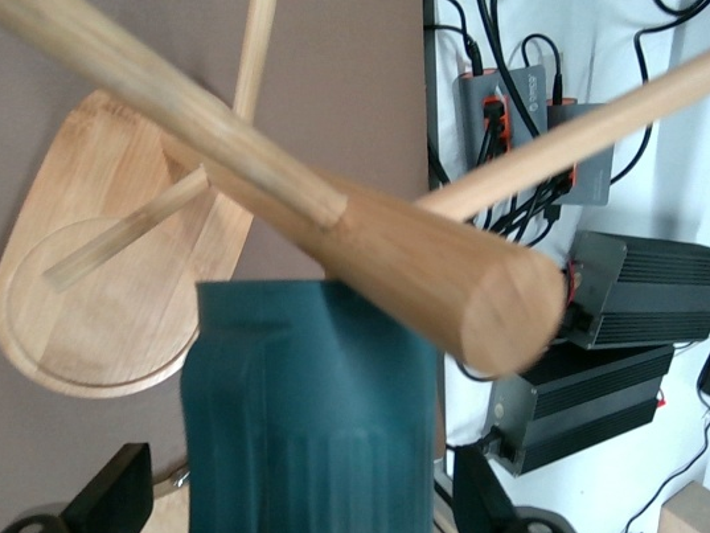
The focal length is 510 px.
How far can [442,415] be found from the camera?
54.6cm

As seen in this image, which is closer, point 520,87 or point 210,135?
point 210,135

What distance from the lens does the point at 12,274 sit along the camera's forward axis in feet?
0.96

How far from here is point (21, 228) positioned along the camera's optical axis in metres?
0.29

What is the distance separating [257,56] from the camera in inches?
7.85

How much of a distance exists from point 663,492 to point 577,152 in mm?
1055

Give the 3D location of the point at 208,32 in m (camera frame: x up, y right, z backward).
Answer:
(0.145, -0.091, -0.316)

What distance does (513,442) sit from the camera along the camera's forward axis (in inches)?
22.38

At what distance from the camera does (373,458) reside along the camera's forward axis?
0.13 metres

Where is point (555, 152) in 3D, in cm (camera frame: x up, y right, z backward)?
(2.7, 4.7, -12.3)

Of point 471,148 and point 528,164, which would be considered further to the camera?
point 471,148

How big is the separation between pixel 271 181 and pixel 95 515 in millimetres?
85

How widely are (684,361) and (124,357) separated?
819mm

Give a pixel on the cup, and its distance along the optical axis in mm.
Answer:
(304, 434), 123 mm

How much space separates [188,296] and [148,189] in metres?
0.08

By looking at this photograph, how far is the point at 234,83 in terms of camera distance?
13.11 inches

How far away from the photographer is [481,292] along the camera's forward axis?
85 millimetres

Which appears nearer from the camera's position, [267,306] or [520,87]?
[267,306]
